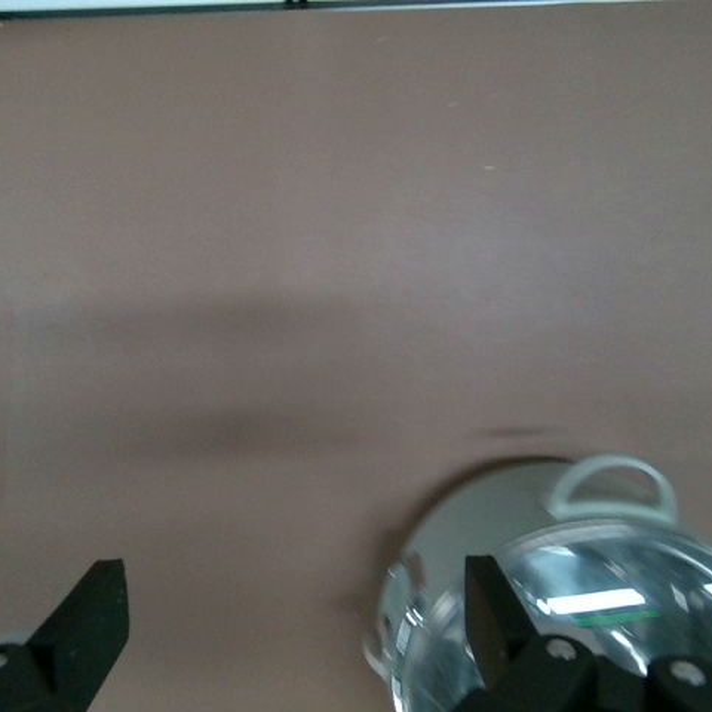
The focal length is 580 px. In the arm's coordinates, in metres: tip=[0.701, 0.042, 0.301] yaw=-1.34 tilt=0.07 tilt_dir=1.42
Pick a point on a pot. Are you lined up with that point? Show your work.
Pot: at (611, 608)
Spot straight below the gripper: (342, 398)
Gap right in the image ≈ 0.198 m
Gap up in the image ≈ -0.146 m
Image right, in the arm's axes = (cos(yaw), sin(yaw)) = (cos(-1.34), sin(-1.34)) = (0.229, -0.973)
Image up, in the arm's axes = (-sin(yaw), cos(yaw)) = (0.973, 0.229)
Move = gap right · image right + gap up · image up = 0.198 · (0.229, -0.973) + (-0.146) · (0.973, 0.229) = (-0.097, -0.226) m
Target = tip + move = (0.701, 0.042) + (-0.097, -0.226) = (0.604, -0.184) m
Length of the move = √((-0.097)² + (-0.226)²) = 0.246 m
Lined up (within 0.02 m)? 0.246 ≥ 0.02, so no
